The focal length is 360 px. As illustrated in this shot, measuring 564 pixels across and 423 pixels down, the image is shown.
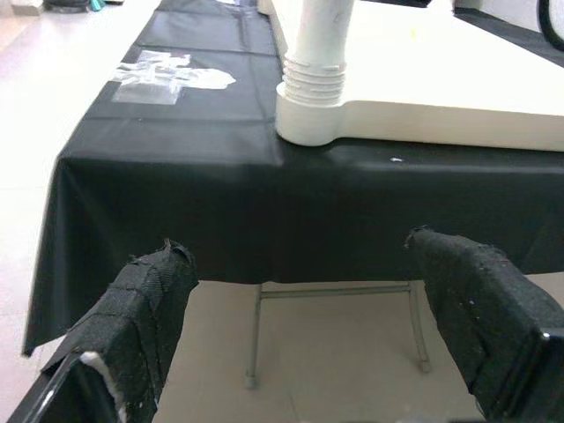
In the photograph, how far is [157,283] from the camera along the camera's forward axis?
0.256 feet

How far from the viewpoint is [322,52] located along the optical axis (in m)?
0.248

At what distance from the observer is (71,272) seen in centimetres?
25.1

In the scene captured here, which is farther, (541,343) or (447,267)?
(447,267)

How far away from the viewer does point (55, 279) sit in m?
0.241

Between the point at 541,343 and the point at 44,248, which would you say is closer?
the point at 541,343

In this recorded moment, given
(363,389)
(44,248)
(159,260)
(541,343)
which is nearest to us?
(541,343)

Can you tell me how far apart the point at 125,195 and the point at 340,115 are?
168 millimetres

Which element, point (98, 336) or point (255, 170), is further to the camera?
point (255, 170)

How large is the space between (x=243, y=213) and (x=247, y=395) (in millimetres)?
677

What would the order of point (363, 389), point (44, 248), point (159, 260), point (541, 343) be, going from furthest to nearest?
point (363, 389)
point (44, 248)
point (159, 260)
point (541, 343)

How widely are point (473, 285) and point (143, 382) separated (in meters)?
0.071

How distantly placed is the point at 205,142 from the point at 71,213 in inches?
4.15

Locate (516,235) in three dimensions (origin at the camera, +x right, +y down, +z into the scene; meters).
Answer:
(0.201, 0.020, 0.312)

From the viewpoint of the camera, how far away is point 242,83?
372 millimetres

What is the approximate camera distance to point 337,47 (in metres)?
0.247

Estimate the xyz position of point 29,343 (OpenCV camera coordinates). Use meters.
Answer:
(-0.164, 0.083, 0.229)

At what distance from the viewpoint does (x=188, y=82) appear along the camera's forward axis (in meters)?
0.358

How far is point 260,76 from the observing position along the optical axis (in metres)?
0.393

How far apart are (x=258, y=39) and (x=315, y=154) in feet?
1.020

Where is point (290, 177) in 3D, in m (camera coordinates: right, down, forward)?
(0.003, -0.025, 0.258)

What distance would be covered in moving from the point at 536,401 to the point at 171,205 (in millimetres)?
235

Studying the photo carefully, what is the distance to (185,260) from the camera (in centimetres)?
9.6
